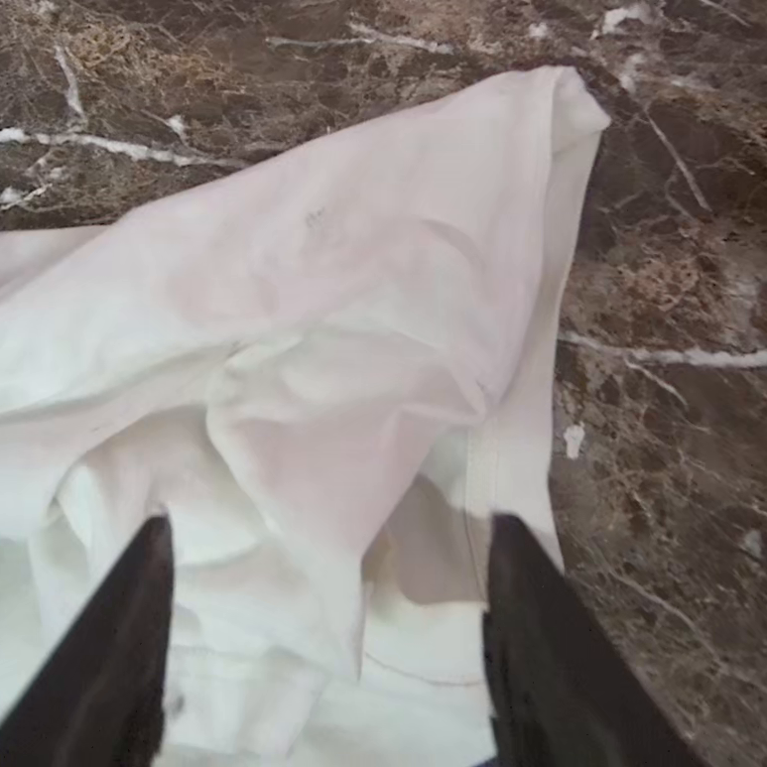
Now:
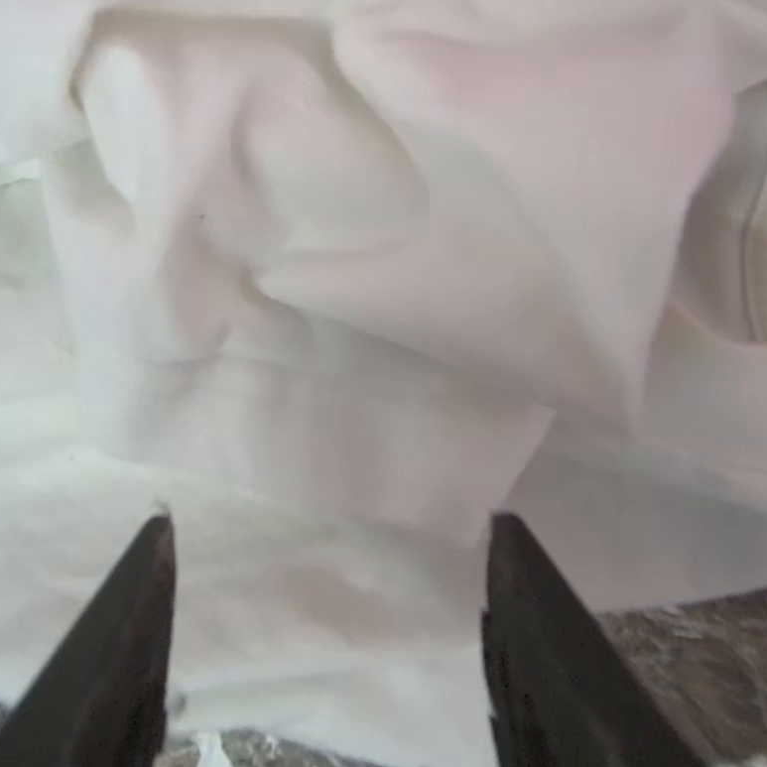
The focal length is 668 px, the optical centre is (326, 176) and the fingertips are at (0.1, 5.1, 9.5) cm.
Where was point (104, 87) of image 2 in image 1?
[71, 491]
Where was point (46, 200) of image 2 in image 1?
[31, 558]
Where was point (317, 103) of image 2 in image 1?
[197, 472]
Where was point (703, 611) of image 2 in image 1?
out of view
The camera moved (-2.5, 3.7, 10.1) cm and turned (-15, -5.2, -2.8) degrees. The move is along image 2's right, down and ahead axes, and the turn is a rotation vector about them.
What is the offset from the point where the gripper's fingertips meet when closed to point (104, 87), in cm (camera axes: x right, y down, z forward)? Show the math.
In image 1: (71, 491)
Lens distortion: small, but non-square pixels can throw off triangulation
Depth by eye ≈ 11.7 cm
Right of the camera = (x - centre x) · depth / focal length = (104 - 326) · 11.7 / 668 = -3.9 cm
Down from the camera = (y - centre y) · depth / focal length = (87 - 176) · 11.7 / 668 = -1.6 cm
Offset = (right, down, depth) - fingertips = (-3.9, -1.6, 11.7) - (0.1, 5.1, 9.5) = (-4.0, -6.7, 2.2) cm
Between the fingers? no
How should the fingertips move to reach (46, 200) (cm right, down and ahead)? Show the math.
In image 1: (31, 558)
Lens distortion: small, but non-square pixels can throw off triangulation
Depth by eye ≈ 12.1 cm
Right of the camera = (x - centre x) · depth / focal length = (46 - 326) · 12.1 / 668 = -5.1 cm
Down from the camera = (y - centre y) · depth / focal length = (200 - 176) · 12.1 / 668 = 0.4 cm
Offset = (right, down, depth) - fingertips = (-5.1, 0.4, 12.1) - (0.1, 5.1, 9.5) = (-5.2, -4.7, 2.6) cm
Between the fingers? no
